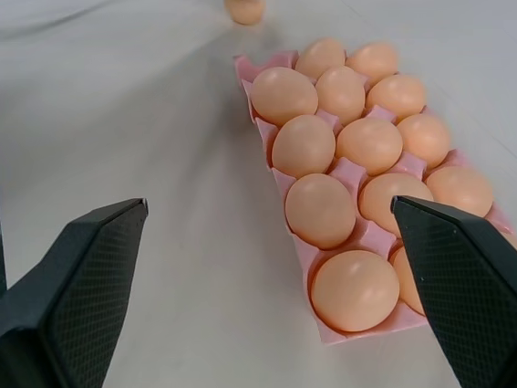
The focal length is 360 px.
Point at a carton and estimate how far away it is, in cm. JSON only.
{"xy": [323, 327], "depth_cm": 17.5}
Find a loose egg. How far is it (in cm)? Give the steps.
Pixel: (243, 8)
Edges: (226, 9), (264, 10)
Size in the image = √((264 - 226)² + (10 - 9)²) = 38 px
True size ≈ 4.0 cm
Distance = focal length · true size / size in the image = 360 · 4.0 / 38 = 37.9 cm
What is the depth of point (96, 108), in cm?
29.1
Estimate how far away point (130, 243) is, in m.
0.090
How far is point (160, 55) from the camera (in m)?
0.339
